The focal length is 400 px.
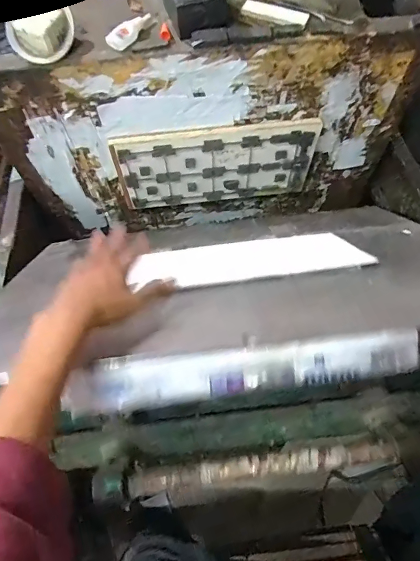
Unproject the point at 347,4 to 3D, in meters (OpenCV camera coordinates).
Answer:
(0.220, -0.442, 0.648)

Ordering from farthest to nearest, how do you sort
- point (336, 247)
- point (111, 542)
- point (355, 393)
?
point (111, 542), point (336, 247), point (355, 393)

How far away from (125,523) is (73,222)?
0.785 metres

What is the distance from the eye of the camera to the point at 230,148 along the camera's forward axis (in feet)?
2.505

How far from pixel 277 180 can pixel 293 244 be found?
23.6 centimetres

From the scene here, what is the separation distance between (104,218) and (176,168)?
0.817 feet

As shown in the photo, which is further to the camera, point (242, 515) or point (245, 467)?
point (242, 515)

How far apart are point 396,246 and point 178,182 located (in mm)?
438

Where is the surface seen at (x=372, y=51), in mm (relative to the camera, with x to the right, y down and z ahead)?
(254, -359, 633)

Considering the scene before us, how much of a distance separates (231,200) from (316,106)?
0.965ft

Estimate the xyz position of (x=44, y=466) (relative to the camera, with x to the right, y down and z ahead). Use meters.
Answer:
(-0.125, 0.140, 0.305)

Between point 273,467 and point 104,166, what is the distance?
60.4 centimetres

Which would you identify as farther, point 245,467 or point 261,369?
point 245,467

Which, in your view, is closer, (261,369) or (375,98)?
(261,369)

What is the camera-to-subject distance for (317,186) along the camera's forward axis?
938mm

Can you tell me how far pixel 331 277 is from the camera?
21.52 inches

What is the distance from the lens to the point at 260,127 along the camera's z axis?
2.443 feet

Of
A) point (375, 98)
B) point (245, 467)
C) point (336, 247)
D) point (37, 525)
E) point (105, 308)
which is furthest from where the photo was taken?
point (375, 98)

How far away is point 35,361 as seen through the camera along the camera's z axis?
13.29 inches

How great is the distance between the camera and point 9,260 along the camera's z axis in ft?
2.428

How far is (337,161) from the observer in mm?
867

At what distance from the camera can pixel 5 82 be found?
0.617m

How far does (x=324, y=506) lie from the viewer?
1.148 metres
